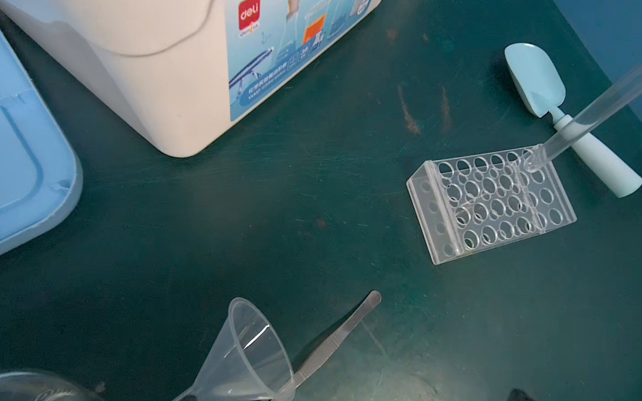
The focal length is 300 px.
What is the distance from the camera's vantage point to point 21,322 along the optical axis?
0.184m

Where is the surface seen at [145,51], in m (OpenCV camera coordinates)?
(-0.069, -0.055, 0.134)

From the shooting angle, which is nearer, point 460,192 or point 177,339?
point 177,339

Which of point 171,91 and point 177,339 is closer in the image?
point 171,91

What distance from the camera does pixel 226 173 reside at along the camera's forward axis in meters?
0.237

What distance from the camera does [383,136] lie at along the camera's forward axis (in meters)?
0.278

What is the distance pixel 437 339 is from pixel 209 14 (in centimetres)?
23.5

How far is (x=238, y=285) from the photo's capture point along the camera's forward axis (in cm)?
21.1

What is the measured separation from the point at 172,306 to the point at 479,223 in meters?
0.225

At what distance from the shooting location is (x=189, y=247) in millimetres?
214

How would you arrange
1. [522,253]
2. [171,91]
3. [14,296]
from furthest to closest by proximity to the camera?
1. [522,253]
2. [14,296]
3. [171,91]

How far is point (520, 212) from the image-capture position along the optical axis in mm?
242

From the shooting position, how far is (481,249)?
8.77 inches

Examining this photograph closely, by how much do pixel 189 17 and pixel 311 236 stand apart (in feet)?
0.477

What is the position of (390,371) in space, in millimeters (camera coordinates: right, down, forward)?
(50, 116, 208)

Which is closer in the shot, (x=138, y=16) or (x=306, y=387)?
(x=138, y=16)

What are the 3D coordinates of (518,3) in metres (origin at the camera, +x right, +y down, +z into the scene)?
(0.263, -0.243, 0.398)

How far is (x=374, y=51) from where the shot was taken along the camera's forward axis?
31.1cm

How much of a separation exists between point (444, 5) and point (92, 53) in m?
0.358

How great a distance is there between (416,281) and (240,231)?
5.53 inches

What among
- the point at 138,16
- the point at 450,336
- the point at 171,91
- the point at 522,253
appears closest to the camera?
the point at 138,16

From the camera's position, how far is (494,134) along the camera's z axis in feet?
1.013

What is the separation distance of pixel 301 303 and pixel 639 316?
1.111ft
